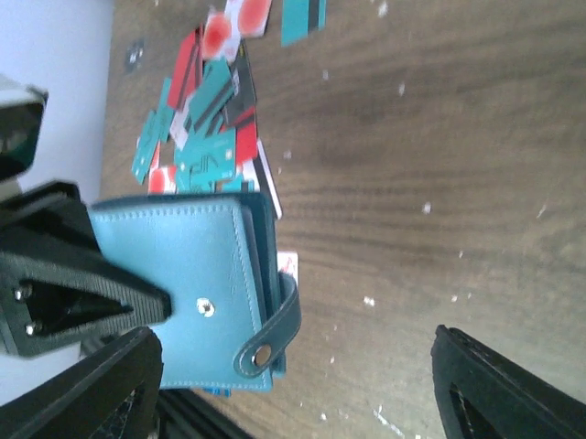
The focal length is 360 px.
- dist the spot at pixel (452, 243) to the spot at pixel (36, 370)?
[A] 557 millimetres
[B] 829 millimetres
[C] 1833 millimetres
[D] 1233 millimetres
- B
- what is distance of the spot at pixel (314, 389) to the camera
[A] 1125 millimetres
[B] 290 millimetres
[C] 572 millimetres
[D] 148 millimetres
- B
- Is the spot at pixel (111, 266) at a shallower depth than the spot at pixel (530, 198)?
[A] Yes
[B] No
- A
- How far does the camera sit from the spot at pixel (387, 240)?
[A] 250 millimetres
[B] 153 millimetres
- A
